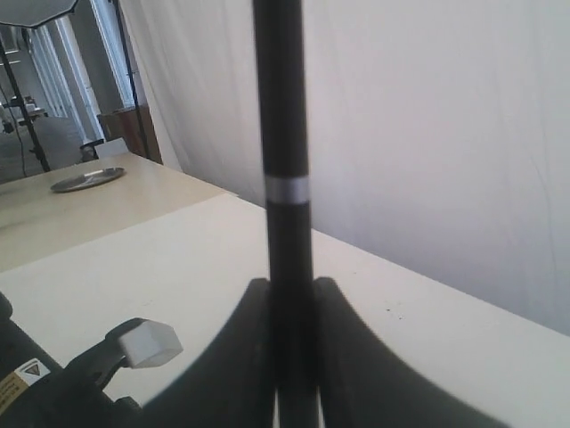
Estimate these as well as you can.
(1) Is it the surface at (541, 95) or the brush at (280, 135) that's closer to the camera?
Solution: The brush at (280, 135)
